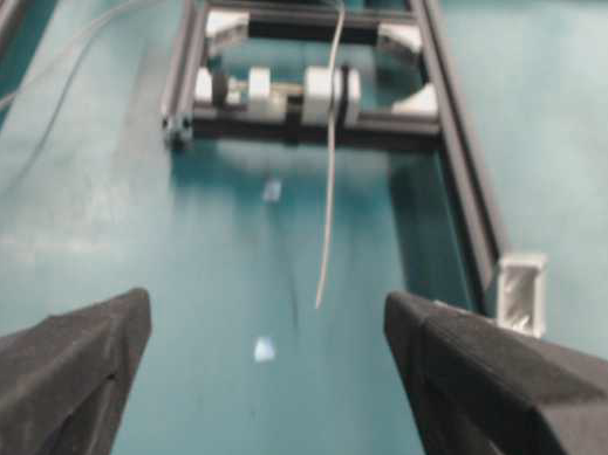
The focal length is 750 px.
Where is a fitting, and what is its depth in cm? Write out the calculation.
Location: (523, 294)
Opposite edges: (497, 294), (545, 295)
Apparent size = √((545 − 497)² + (295 − 294)²) = 48 px
Real size ≈ 2.1 cm
Distance from the camera = focal length × real size / apparent size = 750 × 2.1 / 48 = 32.8 cm
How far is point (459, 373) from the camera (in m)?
0.116
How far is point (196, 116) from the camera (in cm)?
44.6
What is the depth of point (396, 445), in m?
0.329
